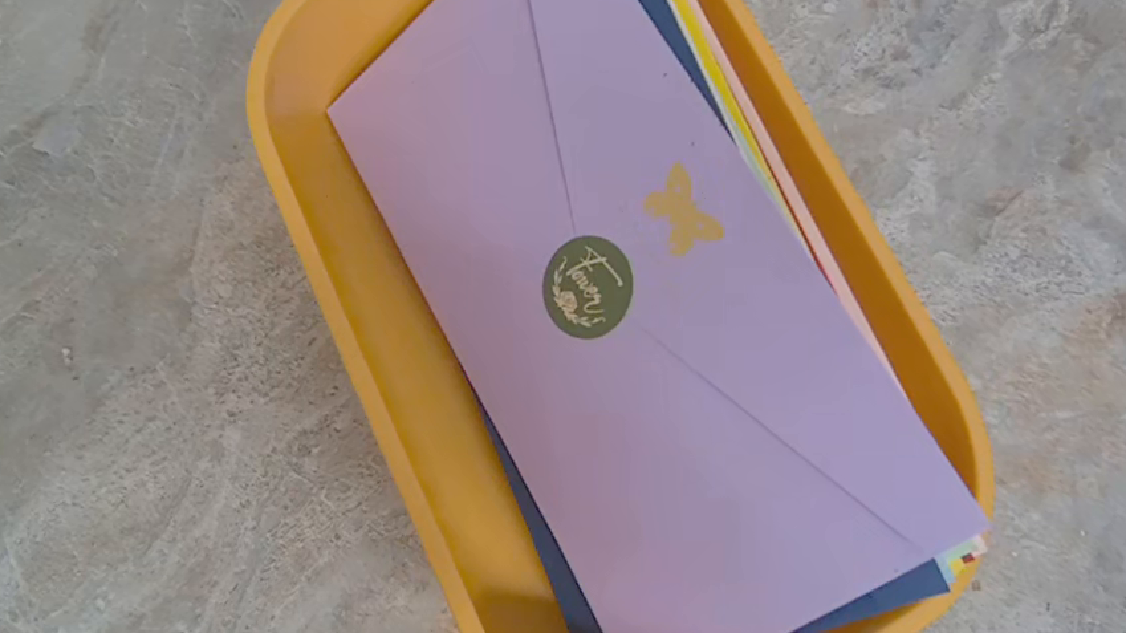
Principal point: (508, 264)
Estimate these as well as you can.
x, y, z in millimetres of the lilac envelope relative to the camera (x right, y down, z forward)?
(73, 45, 251)
